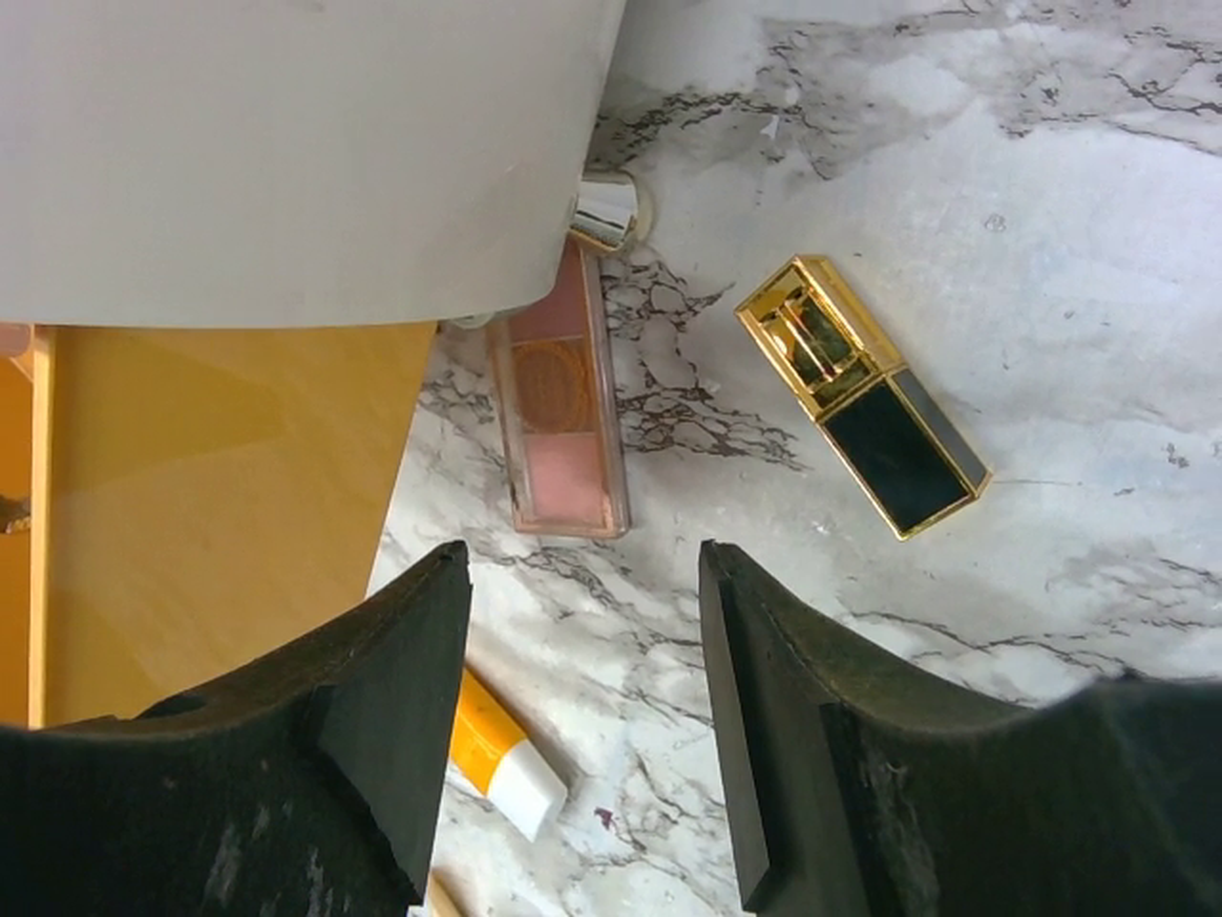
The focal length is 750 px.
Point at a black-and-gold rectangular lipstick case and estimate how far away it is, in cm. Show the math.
Pixel: (812, 325)
Edge pixels: (774, 278), (950, 513)
Size in the image = √((950 - 774)² + (513 - 278)²) = 294 px
Real size ≈ 7.3 cm
Depth = focal length · real size / size in the image = 750 · 7.3 / 294 = 18.6 cm
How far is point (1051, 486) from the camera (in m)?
0.19
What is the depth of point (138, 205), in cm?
9.0
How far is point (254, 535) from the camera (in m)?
0.14
